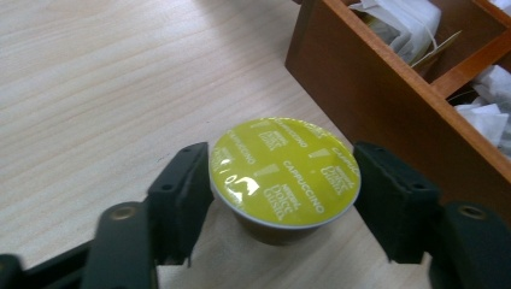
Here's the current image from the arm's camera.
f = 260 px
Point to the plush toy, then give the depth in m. The camera can't see the plush toy from here.
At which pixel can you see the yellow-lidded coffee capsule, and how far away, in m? (283, 171), 0.077 m
